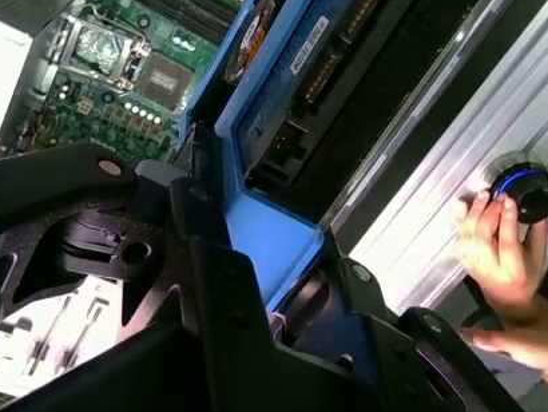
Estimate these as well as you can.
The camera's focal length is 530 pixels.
As far as I can tell, point [78, 343] is 60.9cm from the camera.
In this image, the depth of point [292, 403] is roughly 7.4cm.
The distance separating point [78, 343] and point [58, 218] is roughly 57.8cm.
The camera sees point [42, 321] at a depth of 59.0cm.
Of the pair point [4, 145] and point [187, 221], the one farther out is point [4, 145].
Of point [254, 169] and point [58, 218], the lower depth value goes to point [58, 218].
The distance from point [187, 221] to point [254, 169] is 3.7cm.
